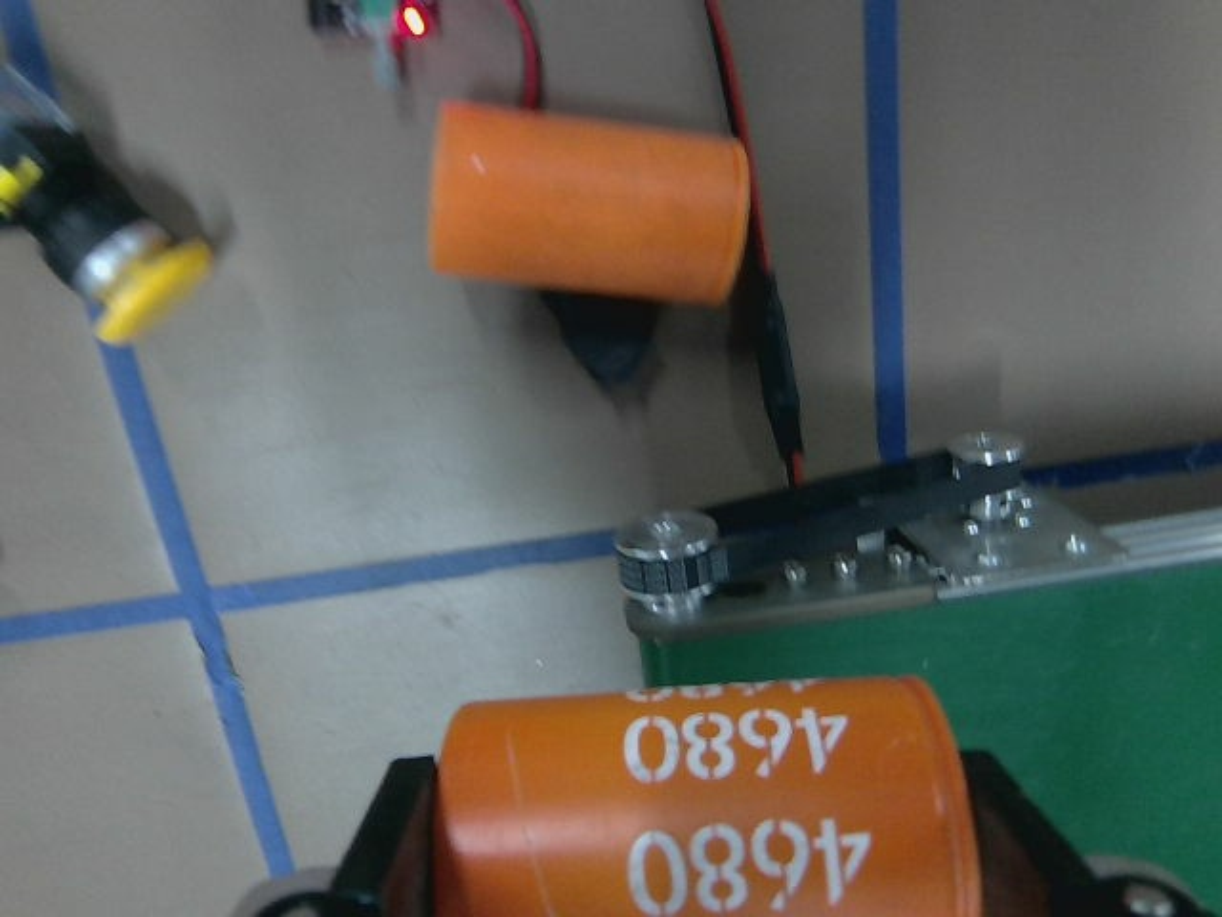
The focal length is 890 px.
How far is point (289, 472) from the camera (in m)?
0.288
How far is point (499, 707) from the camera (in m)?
0.151
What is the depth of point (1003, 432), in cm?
29.9
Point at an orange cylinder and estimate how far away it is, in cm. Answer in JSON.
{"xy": [548, 201], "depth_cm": 22.4}
